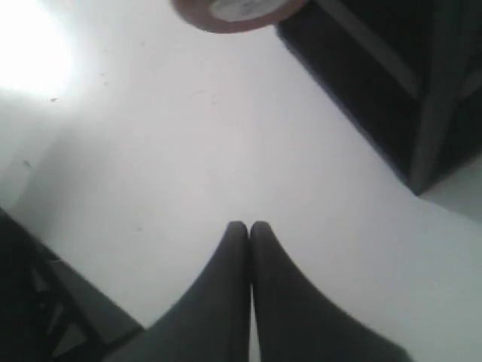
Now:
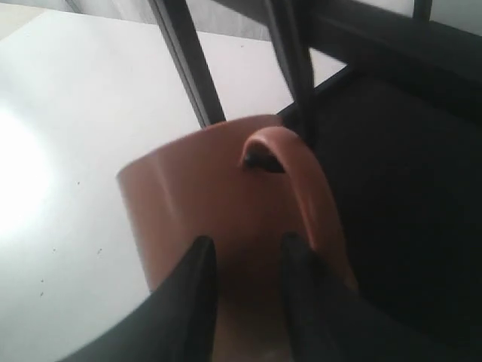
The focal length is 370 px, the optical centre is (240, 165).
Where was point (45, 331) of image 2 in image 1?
[115, 121]
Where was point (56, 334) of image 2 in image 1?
[124, 122]
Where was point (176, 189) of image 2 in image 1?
out of view
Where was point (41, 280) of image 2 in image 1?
[103, 87]
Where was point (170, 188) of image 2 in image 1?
out of view
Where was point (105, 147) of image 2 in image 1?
out of view
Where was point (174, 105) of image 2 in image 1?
out of view
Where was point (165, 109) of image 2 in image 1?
out of view
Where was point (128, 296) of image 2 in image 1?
[178, 88]
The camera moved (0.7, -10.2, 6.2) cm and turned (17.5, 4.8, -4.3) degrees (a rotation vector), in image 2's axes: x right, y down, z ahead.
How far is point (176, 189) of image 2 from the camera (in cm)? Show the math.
Match in image 1: out of view, so can't triangulate
Depth ≈ 12.0 cm
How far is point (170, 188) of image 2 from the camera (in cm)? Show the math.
Match in image 1: out of view, so can't triangulate
Depth ≈ 12.1 cm
